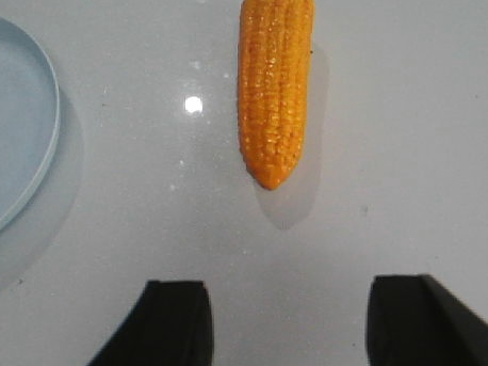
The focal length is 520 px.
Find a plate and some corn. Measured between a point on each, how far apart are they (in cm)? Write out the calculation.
Plate: pixel (0, 111), depth ≈ 34.3 cm
Corn: pixel (277, 8), depth ≈ 31.6 cm
Difference in the image plane ≈ 18.9 cm
Depth difference = 34.3 - 31.6 = 2.7 cm
Distance = √(difference in the image plane² + depth difference²) = √(18.9² + 2.7²) = 19.1 cm
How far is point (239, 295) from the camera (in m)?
0.29
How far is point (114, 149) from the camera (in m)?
0.33
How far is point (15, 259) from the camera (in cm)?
30.4
